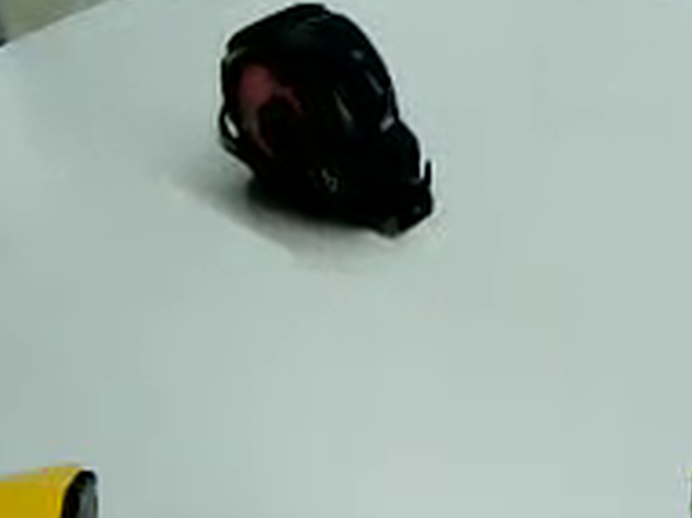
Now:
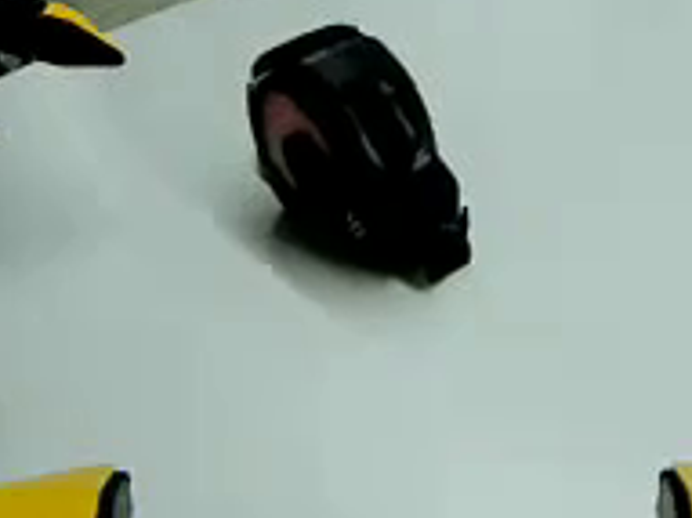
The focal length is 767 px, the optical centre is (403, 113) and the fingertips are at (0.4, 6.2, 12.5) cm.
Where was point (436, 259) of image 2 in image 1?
[404, 210]
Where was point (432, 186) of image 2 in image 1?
[398, 145]
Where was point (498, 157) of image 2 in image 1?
[443, 133]
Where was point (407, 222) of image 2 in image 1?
[377, 179]
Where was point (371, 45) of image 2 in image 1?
[338, 20]
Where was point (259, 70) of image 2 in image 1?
[235, 46]
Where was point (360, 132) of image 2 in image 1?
[334, 95]
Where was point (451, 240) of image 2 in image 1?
[416, 193]
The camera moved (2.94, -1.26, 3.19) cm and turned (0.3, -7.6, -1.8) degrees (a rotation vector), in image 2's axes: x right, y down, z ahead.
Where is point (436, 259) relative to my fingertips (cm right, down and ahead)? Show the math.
In image 1: (404, 210)
Lens distortion: small
Without the rotation = (404, 210) rotated by (-0.3, 7.6, 1.8) degrees = (503, 217)
Parallax in x = 503 − 436 = 67 px
Pixels from centre = 503 − 403 = 100 px
Depth = (focal length × move right − pixels from centre × move ahead) / parallax = (767 × 2.94 − 100 × 3.19) / 67 = (2254.98 − 319) / 67 = 1935.98 / 67 = 28.9 cm
Right of the camera = (x − centre x) × depth / focal length = (436 − 403) × 28.9 / 767 = 1.2 cm
Down from the camera = (y − centre y) × depth / focal length = (259 − 113) × 28.9 / 767 = 5.5 cm
From the fingertips = (right, down, depth) − fingertips = (1.2, 5.5, 28.9) − (0.4, 6.2, 12.5) = (0.8, -0.7, 16.4) cm
Between the fingers? no
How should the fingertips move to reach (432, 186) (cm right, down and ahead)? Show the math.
In image 1: (398, 145)
Lens distortion: small
Without the rotation = (398, 145) rotated by (-0.3, 7.6, 1.8) degrees = (499, 151)
Parallax in x = 499 − 432 = 67 px
Pixels from centre = 499 − 403 = 96 px
Depth = (focal length × move right − pixels from centre × move ahead) / parallax = (767 × 2.94 − 96 × 3.19) / 67 = (2254.98 − 306.24) / 67 = 1948.74 / 67 = 29.1 cm
Right of the camera = (x − centre x) × depth / focal length = (432 − 403) × 29.1 / 767 = 1.1 cm
Down from the camera = (y − centre y) × depth / focal length = (186 − 113) × 29.1 / 767 = 2.8 cm
From the fingertips = (right, down, depth) − fingertips = (1.1, 2.8, 29.1) − (0.4, 6.2, 12.5) = (0.7, -3.4, 16.6) cm
Between the fingers? no
